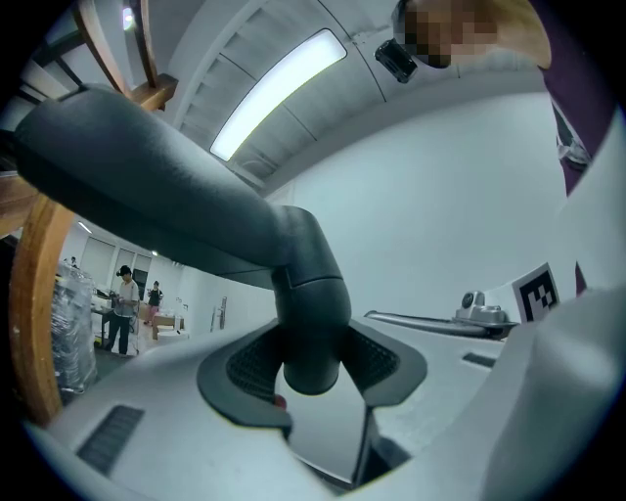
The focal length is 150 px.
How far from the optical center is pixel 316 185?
106.0 centimetres

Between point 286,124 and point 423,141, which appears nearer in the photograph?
point 423,141

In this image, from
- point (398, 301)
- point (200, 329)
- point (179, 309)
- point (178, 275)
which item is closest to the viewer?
point (398, 301)

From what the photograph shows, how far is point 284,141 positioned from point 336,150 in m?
0.627

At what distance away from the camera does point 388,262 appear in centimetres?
59.6

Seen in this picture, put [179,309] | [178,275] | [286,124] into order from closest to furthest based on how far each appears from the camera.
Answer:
[286,124] < [179,309] < [178,275]

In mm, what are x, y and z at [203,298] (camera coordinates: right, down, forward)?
(-1714, 815, 1967)

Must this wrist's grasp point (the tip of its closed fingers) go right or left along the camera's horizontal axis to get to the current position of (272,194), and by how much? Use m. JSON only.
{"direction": "left", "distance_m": 0.420}

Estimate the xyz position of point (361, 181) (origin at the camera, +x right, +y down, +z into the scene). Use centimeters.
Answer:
(29.3, -39.5, 81.5)

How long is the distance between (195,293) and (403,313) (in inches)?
135.64

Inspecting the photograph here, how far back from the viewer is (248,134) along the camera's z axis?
36.45 inches

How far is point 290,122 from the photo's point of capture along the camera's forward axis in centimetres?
112.4

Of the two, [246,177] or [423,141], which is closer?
[423,141]

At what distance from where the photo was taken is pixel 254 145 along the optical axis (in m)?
1.314

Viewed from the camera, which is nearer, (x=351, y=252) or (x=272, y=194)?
(x=351, y=252)

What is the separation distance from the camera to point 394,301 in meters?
0.532

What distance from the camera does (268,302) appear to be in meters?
0.974

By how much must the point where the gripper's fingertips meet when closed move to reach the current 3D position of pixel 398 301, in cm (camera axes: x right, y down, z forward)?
(33.7, 16.4, 41.2)

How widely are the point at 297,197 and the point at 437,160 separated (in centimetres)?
96.5

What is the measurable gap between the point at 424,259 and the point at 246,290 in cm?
126.8

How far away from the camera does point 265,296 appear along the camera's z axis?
1.017 meters

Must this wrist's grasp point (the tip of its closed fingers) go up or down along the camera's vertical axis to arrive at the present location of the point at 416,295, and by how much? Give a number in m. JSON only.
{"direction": "down", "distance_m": 0.131}

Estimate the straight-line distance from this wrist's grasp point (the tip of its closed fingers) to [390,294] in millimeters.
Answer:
559

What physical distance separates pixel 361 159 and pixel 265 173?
4.137ft

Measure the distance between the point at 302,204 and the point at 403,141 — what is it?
80.5cm

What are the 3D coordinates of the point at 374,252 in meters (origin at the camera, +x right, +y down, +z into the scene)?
(0.285, 0.025, 0.651)

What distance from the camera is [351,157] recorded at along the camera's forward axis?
0.928m
